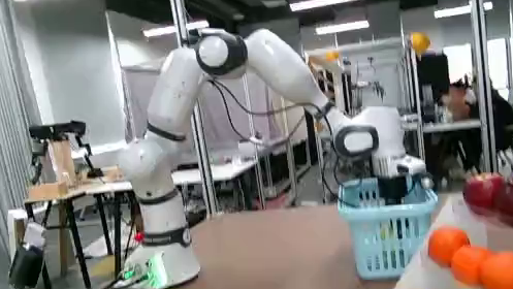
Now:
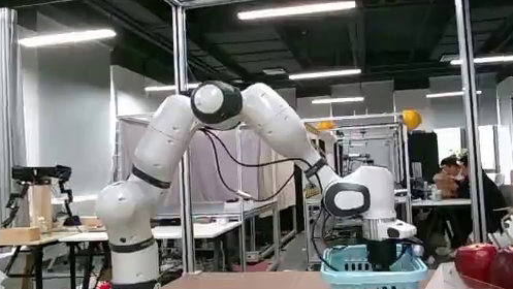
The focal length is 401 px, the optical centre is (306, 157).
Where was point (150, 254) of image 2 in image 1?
[175, 204]
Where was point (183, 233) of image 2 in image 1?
[202, 179]
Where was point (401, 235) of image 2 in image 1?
[410, 171]
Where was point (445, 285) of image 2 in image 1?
[454, 215]
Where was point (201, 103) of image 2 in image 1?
[206, 56]
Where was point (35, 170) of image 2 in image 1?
[51, 128]
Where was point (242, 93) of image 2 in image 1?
[245, 42]
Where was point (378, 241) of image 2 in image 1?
[388, 177]
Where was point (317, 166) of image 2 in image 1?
[325, 109]
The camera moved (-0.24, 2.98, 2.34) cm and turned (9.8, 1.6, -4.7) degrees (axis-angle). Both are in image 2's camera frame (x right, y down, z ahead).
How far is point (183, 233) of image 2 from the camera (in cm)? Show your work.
Same point in image 1: (202, 179)
Lens distortion: small
Without the rotation = (202, 179) rotated by (-9.8, -1.6, 4.7) degrees = (183, 240)
Parallax in y = 240 − 233 = 7 px, too small to triangulate
Estimated depth ≈ 165.5 cm
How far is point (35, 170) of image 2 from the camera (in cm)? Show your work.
Same point in image 1: (51, 128)
Lens distortion: small
Without the rotation = (51, 128) rotated by (-9.8, -1.6, 4.7) degrees = (36, 175)
Parallax in y = 175 − 170 = 5 px, too small to triangulate
Estimated depth ≈ 292.4 cm
